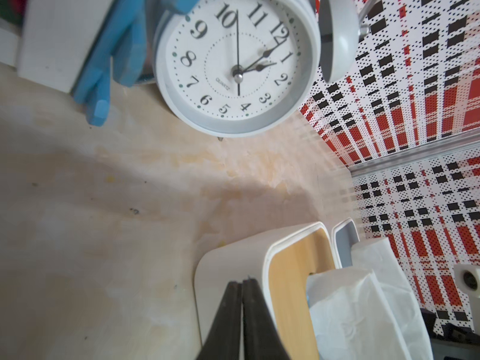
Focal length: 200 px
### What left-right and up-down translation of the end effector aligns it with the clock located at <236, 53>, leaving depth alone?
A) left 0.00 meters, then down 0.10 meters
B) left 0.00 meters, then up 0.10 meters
B) left 0.00 meters, then up 0.10 meters

